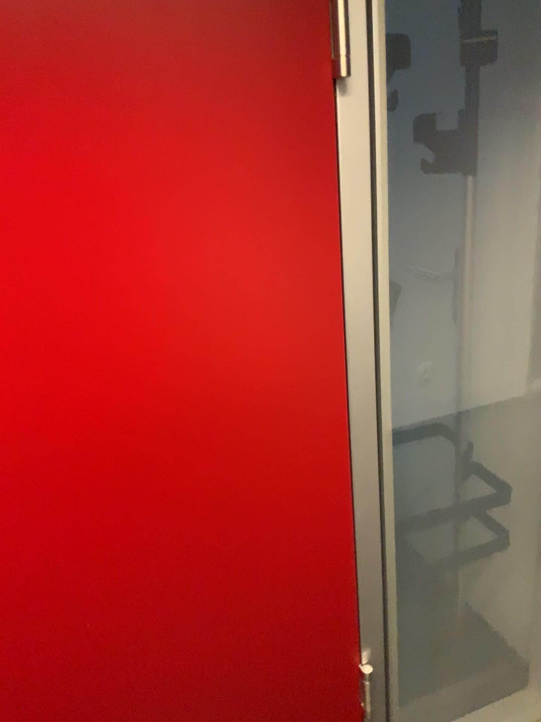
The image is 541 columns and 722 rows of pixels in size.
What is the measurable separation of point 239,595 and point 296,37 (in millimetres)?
846

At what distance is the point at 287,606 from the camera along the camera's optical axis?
3.42 ft

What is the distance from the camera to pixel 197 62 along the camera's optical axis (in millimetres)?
734

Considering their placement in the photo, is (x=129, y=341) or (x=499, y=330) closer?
(x=129, y=341)

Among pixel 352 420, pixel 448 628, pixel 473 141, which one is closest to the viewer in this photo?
pixel 352 420

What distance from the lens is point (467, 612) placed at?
4.05ft

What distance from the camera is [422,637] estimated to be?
126 centimetres

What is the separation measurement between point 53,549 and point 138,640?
0.22 m

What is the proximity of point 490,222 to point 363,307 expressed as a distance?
25.9 inches

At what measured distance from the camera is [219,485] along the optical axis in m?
0.92

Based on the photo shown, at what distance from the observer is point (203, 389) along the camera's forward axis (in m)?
0.87

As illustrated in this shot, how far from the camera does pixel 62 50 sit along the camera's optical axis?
682mm

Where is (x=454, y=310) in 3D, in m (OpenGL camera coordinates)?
(0.53, 0.12, -1.71)

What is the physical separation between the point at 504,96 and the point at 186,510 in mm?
1071

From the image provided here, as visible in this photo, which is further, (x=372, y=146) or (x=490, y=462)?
(x=490, y=462)

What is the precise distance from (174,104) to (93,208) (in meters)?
0.16

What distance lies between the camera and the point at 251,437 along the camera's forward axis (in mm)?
917

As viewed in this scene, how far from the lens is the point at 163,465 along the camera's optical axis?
878mm

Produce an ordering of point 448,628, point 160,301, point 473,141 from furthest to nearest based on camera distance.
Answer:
point 473,141, point 448,628, point 160,301

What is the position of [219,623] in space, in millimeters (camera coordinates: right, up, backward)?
(-83, -452, -1000)

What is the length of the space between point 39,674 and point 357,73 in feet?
3.24

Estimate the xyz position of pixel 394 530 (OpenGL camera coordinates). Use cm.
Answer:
(45, -63, -213)

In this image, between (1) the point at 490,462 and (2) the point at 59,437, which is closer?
(2) the point at 59,437
